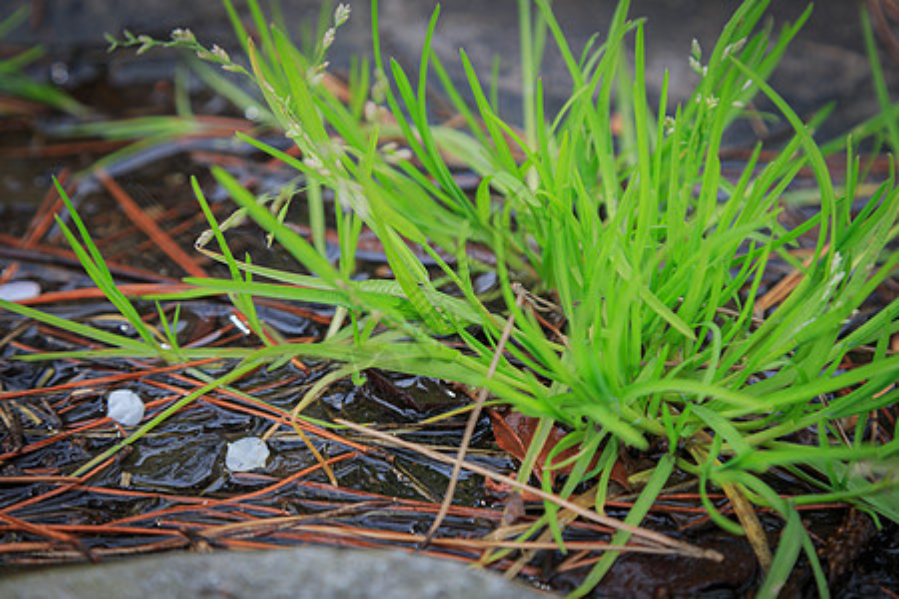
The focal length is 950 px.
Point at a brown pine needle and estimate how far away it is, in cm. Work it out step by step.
Location: (556, 500)
Endpoints: (336, 420), (720, 560)
Size in the image = sqrt((720 - 336)^2 + (560 - 420)^2) = 409 px
Physical size ≈ 11.0 cm
Depth = focal length * physical size / size in the image = 950 * 11.0 / 409 = 25.6 cm
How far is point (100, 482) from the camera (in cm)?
28.8
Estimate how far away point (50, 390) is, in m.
0.32
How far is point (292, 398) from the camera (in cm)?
31.2
